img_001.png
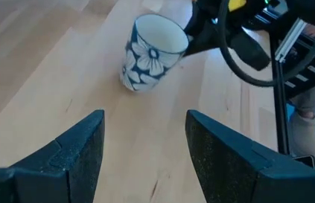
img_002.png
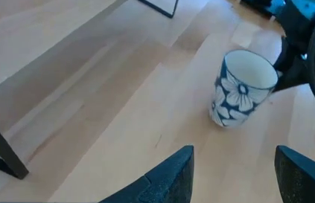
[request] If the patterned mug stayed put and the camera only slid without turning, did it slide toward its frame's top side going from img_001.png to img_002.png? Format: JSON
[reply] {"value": "yes"}
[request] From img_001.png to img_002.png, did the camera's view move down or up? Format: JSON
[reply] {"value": "up"}
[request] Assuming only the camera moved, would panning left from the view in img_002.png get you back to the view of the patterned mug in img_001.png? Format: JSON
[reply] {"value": "no"}
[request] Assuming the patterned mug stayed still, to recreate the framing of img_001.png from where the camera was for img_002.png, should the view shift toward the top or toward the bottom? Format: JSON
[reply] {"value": "toward the bottom"}
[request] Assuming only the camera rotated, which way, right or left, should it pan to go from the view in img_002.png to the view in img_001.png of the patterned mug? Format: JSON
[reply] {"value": "right"}
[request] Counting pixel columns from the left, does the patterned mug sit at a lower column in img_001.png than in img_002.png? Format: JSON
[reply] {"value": "yes"}
